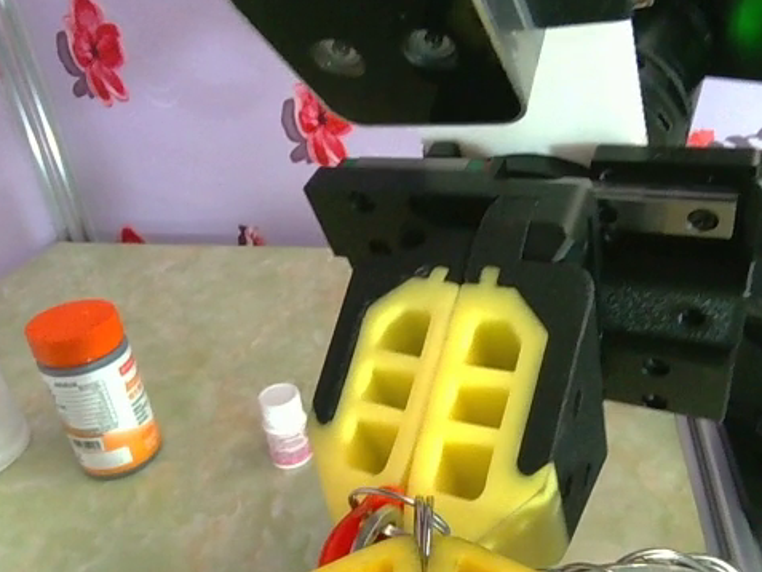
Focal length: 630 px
Which way, leftward or rightward in the camera's view, must the orange-capped bottle at <77, 342> be slid to knock into the small white cap at <283, 414>?
rightward
Which sideways nudge to the orange-capped bottle at <77, 342> is the risky one with the small white cap at <283, 414> nearby, right or left from the camera's view?
right
